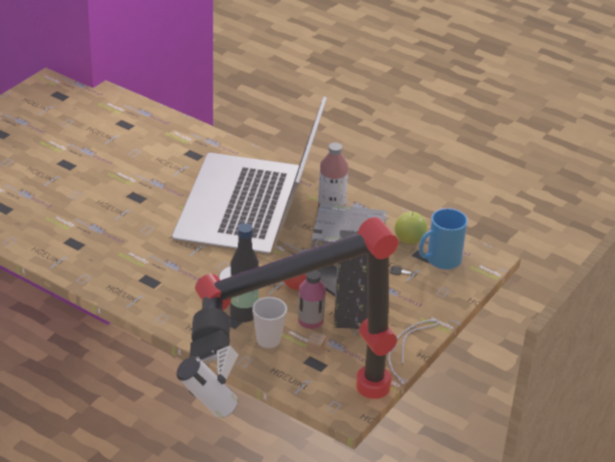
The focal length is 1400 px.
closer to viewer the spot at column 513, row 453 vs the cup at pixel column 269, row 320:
spot at column 513, row 453
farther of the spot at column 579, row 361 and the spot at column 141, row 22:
spot at column 141, row 22
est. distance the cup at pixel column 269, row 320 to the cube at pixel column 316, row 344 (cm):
11
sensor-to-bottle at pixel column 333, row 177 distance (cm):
322
